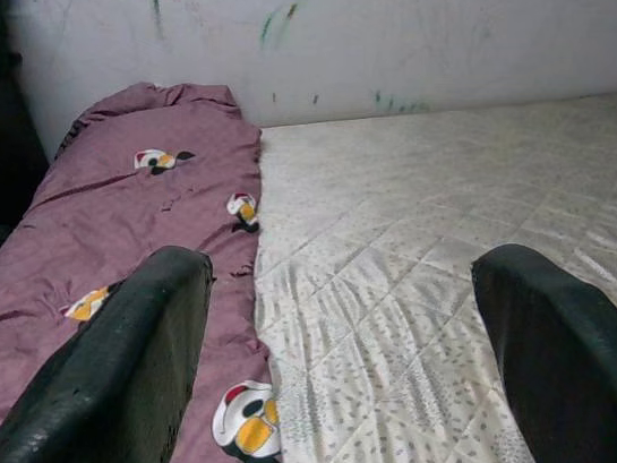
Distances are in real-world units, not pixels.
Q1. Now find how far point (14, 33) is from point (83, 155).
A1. about 401 mm

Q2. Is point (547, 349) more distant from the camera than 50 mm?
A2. yep

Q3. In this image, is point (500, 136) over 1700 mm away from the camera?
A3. nope

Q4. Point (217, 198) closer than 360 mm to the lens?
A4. nope

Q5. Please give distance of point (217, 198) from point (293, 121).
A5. about 534 mm

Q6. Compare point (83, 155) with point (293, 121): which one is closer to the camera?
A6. point (83, 155)

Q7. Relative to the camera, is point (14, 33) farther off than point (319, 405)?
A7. yep

